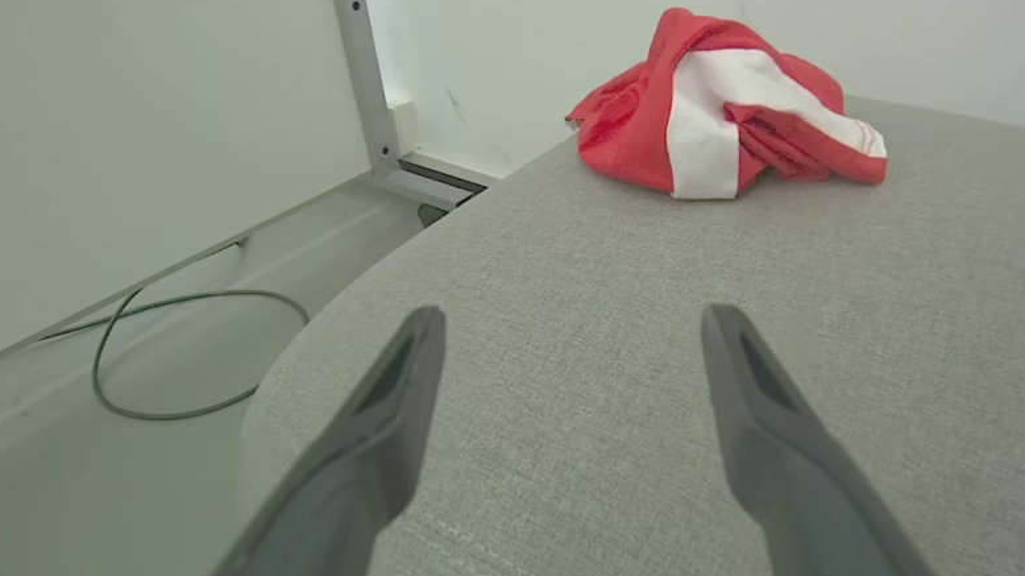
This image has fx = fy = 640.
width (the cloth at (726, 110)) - 0.090m
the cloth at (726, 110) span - 0.177m
